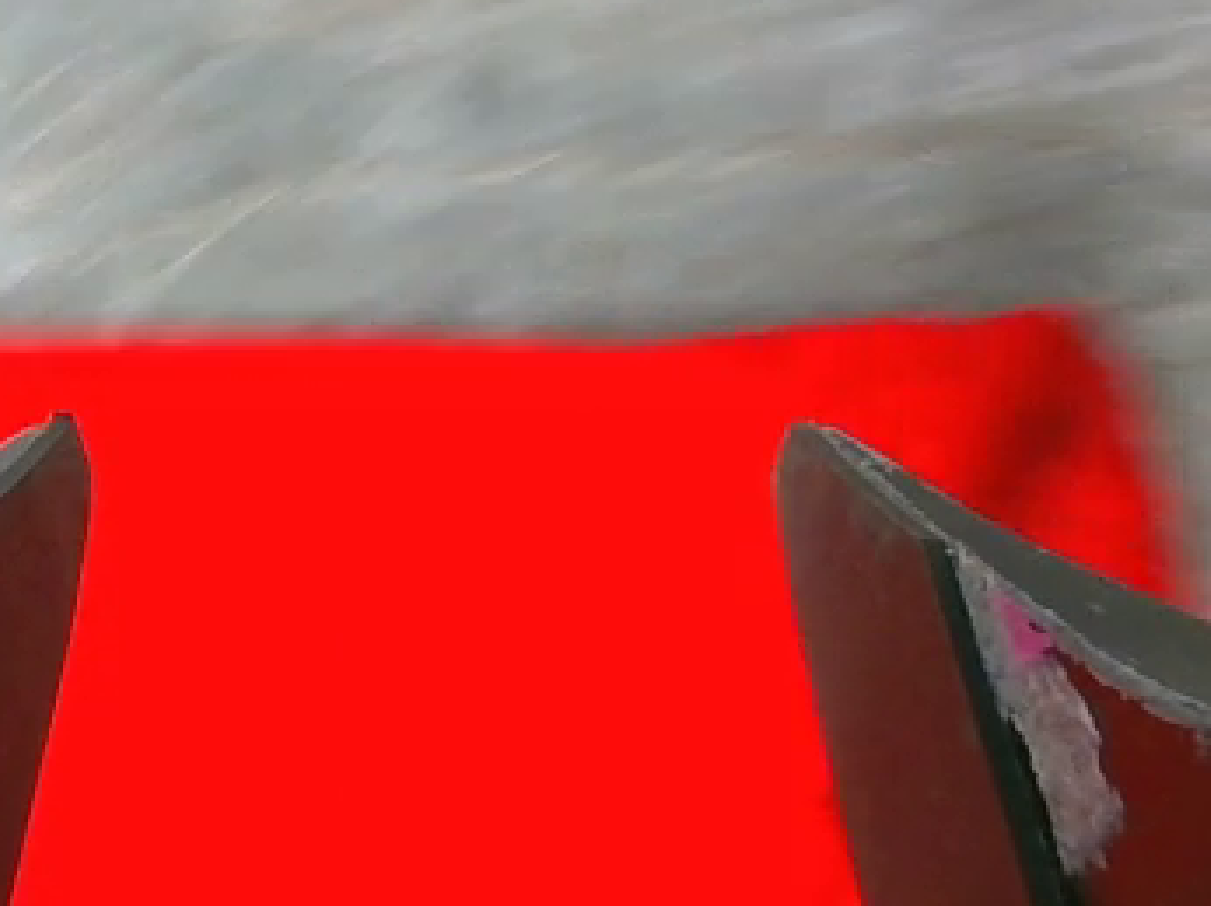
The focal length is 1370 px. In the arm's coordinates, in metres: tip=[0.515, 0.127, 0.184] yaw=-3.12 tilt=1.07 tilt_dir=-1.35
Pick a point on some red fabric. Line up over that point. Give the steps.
Red fabric: at (435, 802)
Where the gripper would land: (689, 487)
Gap right in the image ≈ -0.058 m
Gap up in the image ≈ -0.069 m
Image right, in the arm's axes = (cos(yaw), sin(yaw)) = (cos(-3.12), sin(-3.12)) = (-1.000, -0.022)
Image up, in the arm's axes = (-sin(yaw), cos(yaw)) = (0.022, -1.000)
Move = gap right * image right + gap up * image up = -0.058 * (-1.000, -0.022) + (-0.069) * (0.022, -1.000) = (0.056, 0.070) m
New position = tip + move = (0.515, 0.127) + (0.056, 0.070) = (0.571, 0.197) m
Length of the move = sqrt(0.056^2 + 0.070^2) = 0.090 m
Lined up already (within 0.02 m)? 0.090 >= 0.02, so no
